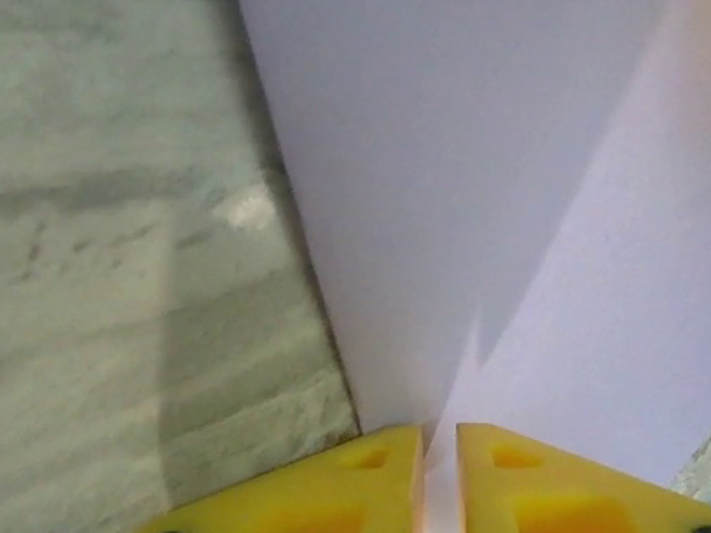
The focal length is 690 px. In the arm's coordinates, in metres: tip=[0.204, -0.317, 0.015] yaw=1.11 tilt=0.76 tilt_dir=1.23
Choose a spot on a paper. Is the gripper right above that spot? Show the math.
Paper: pixel (498, 32)
Where the gripper would land: (420, 451)
Offset right in the image ≈ 0.012 m
Offset up in the image ≈ 0.055 m
Image right, in the arm's axes = (cos(yaw), sin(yaw)) = (cos(1.11), sin(1.11)) = (0.445, 0.896)
Image up, in the arm's axes = (-sin(yaw), cos(yaw)) = (-0.896, 0.445)
Move = offset right · image right + offset up · image up = 0.012 · (0.445, 0.896) + 0.055 · (-0.896, 0.445) = (-0.044, 0.035) m
Target = tip + move = (0.204, -0.317) + (-0.044, 0.035) = (0.160, -0.282) m
Distance to move = √((-0.044)² + 0.035²) = 0.056 m
Lined up (within 0.02 m)? 0.056 ≥ 0.02, so no
